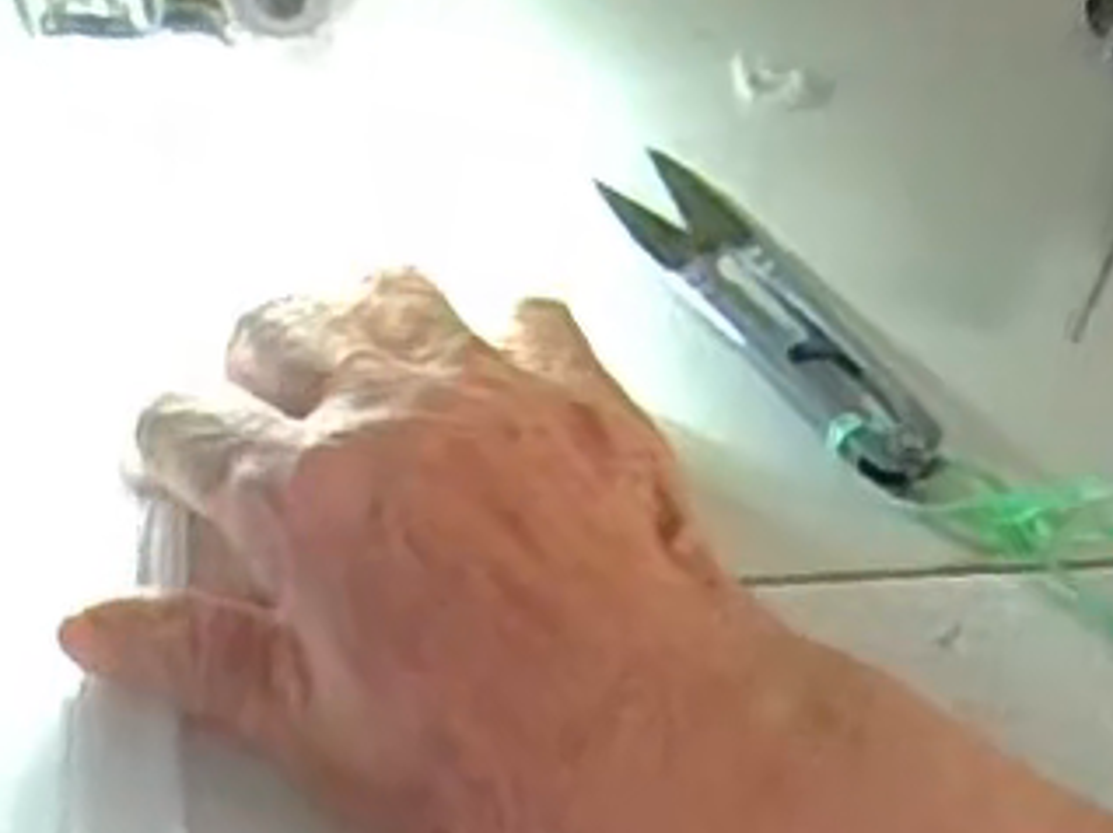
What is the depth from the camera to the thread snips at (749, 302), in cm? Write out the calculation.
Edges: (602, 180), (914, 499)
Actual size across the line of sight: about 8.7 cm
Apparent size = sqrt((914 - 602)^2 + (499 - 180)^2) = 446 px
Focal length: about 2040 px
Distance from the camera = focal length * actual size / apparent size = 2040 * 8.7 / 446 = 39.8 cm
